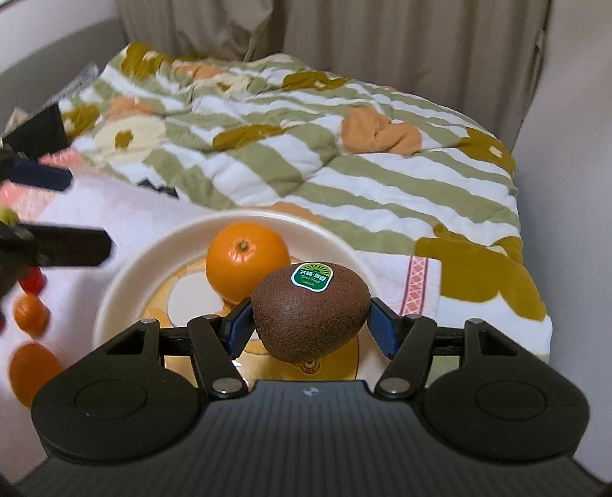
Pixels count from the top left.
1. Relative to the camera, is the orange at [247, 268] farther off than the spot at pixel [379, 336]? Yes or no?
Yes
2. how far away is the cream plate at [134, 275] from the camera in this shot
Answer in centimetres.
18.4 centimetres
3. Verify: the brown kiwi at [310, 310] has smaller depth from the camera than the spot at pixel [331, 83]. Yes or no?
Yes
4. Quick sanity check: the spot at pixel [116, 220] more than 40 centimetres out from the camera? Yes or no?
No
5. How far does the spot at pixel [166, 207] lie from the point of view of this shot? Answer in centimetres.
28.6 centimetres
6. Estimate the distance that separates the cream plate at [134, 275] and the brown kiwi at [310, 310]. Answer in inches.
5.9 inches
